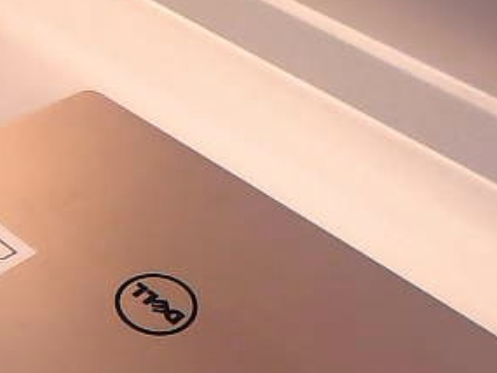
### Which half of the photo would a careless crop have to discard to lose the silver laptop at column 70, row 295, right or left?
left

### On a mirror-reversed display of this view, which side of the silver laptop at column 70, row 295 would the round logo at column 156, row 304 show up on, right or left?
left

